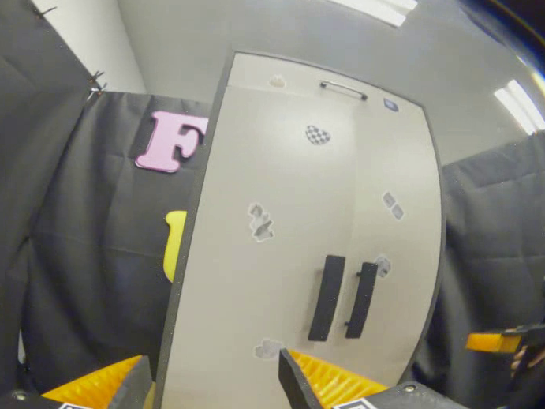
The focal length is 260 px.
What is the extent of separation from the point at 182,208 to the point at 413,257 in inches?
29.92

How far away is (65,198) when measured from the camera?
2.278ft

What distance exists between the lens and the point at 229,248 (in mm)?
362

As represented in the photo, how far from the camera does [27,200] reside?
55.9cm

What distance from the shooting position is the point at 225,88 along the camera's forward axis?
0.467 metres

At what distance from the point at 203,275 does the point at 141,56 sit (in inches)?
92.26

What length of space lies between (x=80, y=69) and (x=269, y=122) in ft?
3.575

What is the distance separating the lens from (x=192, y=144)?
3.173ft

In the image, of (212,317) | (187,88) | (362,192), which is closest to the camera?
(212,317)

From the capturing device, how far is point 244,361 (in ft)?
1.047

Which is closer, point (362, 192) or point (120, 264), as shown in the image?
point (362, 192)

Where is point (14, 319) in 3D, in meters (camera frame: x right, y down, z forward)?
(-0.826, 0.424, 0.410)

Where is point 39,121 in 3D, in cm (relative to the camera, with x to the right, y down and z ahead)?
(-82.0, -39.7, 58.8)

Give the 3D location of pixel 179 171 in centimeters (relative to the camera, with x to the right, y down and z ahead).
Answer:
(-35.2, -15.0, 91.9)

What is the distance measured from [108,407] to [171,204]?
2.871 feet

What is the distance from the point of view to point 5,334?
34.8 cm

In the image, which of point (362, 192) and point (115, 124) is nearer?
point (362, 192)

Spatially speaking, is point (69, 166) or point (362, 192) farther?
point (69, 166)

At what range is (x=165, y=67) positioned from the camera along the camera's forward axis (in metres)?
1.873

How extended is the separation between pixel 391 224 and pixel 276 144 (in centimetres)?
26.6

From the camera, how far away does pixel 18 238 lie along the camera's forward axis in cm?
50.8

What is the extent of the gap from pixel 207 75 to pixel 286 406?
2537mm

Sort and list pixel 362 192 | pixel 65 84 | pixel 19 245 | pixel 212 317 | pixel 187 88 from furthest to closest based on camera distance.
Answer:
pixel 187 88 > pixel 65 84 > pixel 19 245 > pixel 362 192 > pixel 212 317
